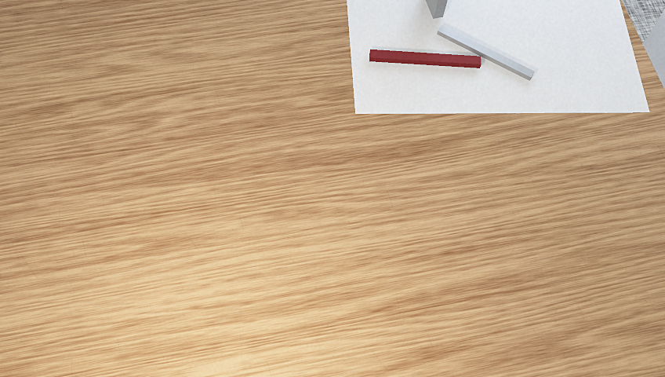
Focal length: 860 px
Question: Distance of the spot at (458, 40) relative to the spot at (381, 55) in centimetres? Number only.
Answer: 11

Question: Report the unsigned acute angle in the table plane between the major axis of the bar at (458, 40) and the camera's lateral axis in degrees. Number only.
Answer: 31

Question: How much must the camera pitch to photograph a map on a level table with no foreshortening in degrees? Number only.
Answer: 29

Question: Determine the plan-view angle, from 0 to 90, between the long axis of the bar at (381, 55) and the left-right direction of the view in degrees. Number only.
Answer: 1

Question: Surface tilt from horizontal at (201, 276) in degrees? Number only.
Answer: 0

